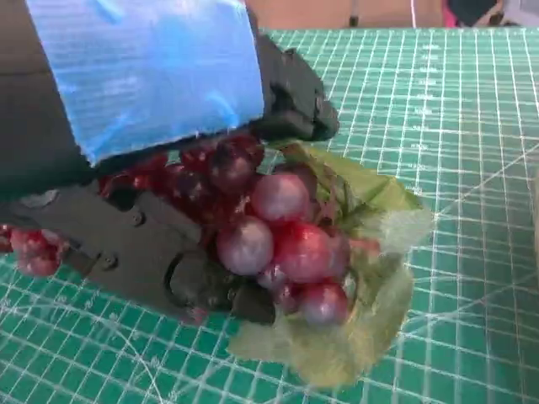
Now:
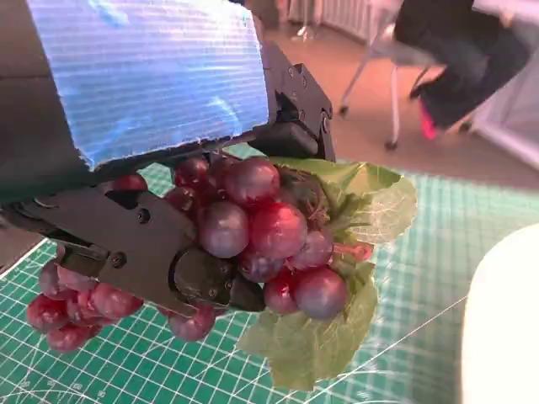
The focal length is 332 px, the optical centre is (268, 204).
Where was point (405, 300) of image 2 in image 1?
[442, 161]
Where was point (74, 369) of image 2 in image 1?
[57, 283]
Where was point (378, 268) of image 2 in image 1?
[405, 132]
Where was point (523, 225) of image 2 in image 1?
out of view
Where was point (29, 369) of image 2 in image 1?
[10, 289]
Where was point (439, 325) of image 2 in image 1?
[489, 182]
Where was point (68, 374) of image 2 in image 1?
[51, 287]
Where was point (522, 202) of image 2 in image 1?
out of view
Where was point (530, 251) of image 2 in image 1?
out of view
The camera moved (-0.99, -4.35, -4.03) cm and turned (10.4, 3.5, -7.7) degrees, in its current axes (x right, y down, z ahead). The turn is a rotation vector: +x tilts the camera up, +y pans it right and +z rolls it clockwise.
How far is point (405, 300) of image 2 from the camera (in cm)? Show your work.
Same point in image 1: (442, 161)
Lens distortion: small
Corrected for the turn = (442, 161) rotated by (-10.4, -3.5, 7.7) degrees = (417, 243)
Shift in y = 243 − 300 = -57 px
Pixels from centre = 243 − 204 = 39 px
Depth = (focal length × move down − pixels from centre × move ahead) / shift = (332 × (-4.35) − 39 × (-4.03)) / (-57) = (-1444.2 − (-157.17)) / (-57) = -1287.03 / (-57) = 22.6 cm
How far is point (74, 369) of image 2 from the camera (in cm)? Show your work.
Same point in image 1: (57, 283)
Lens distortion: small
Corrected for the turn = (57, 283) rotated by (-10.4, -3.5, 7.7) degrees = (0, 321)
Shift in x = 0 − 74 = -74 px
Pixels from centre = 0 − 268 = -268 px
Depth = (focal length × move right − pixels from centre × move ahead) / shift = (332 × (-0.99) − (-268) × (-4.03)) / (-74) = (-328.68 − 1080.04) / (-74) = -1408.72 / (-74) = 19.0 cm
